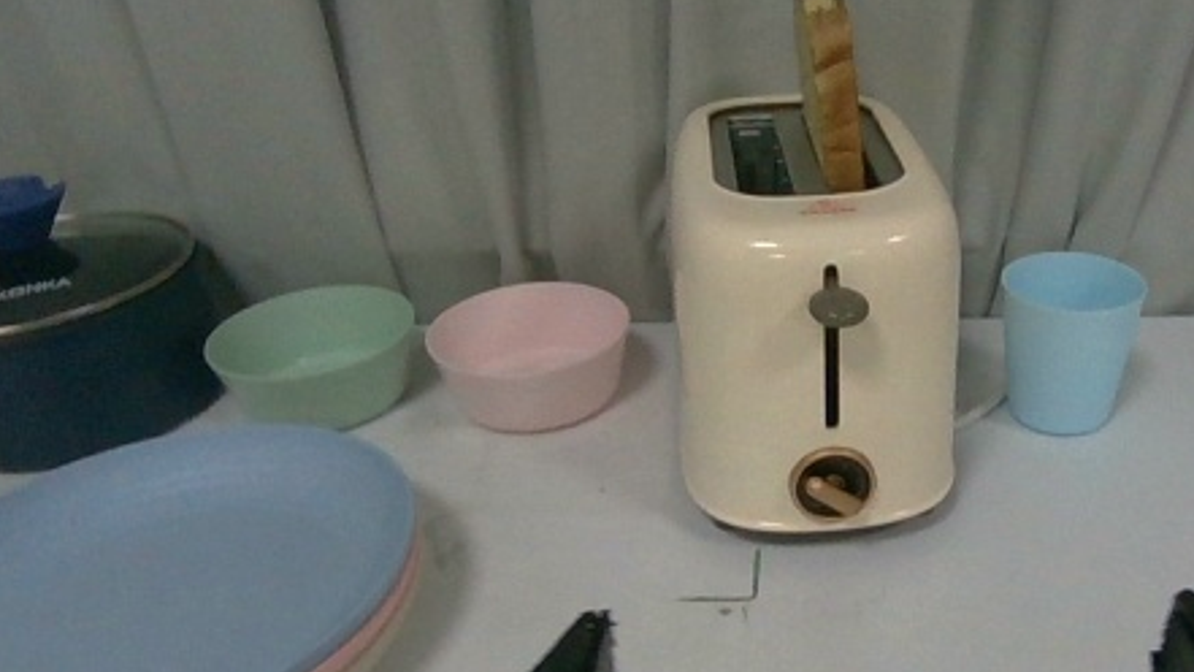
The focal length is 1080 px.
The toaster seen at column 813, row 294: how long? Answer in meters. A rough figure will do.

Around 0.18 meters long.

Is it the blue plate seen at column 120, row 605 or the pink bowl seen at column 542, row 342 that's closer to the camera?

The blue plate is closest.

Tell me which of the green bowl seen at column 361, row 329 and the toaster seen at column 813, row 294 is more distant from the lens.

That would be the green bowl.

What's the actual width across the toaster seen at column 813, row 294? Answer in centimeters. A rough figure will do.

Roughly 13 centimeters.

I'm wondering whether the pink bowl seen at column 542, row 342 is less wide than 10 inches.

Yes

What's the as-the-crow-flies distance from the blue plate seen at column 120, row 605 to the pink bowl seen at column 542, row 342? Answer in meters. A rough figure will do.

About 0.28 meters apart.

